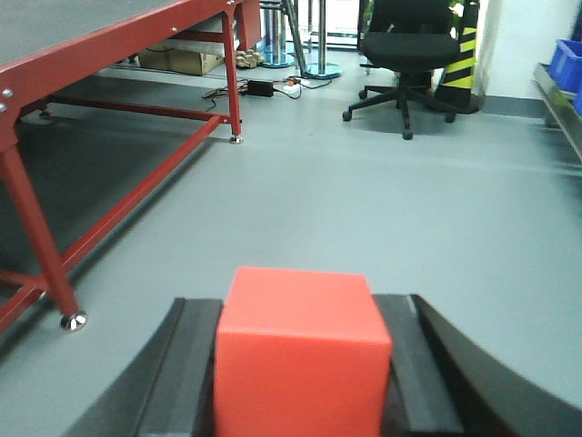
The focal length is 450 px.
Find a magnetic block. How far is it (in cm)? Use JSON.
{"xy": [304, 343], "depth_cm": 8.3}
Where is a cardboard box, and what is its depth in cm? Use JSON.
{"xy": [201, 63], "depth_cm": 343.5}
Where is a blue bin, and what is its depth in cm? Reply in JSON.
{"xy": [566, 61], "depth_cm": 212.4}
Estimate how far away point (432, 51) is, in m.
2.333
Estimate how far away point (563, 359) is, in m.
1.267
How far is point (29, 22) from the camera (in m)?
1.483
